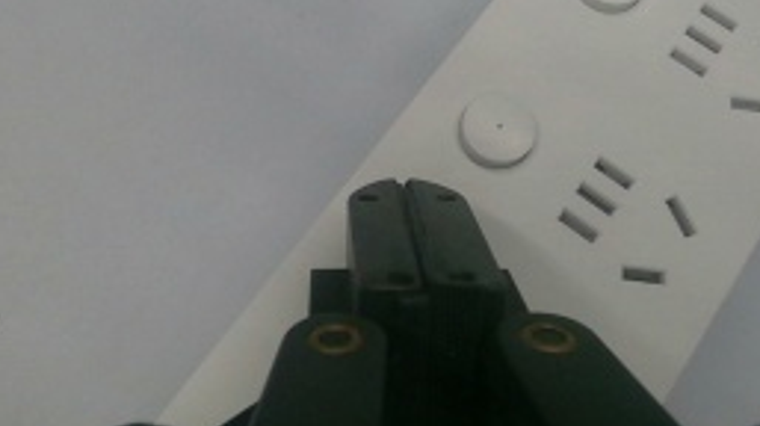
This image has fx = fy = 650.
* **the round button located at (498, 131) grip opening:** 0.014m
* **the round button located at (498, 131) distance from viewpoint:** 0.118m
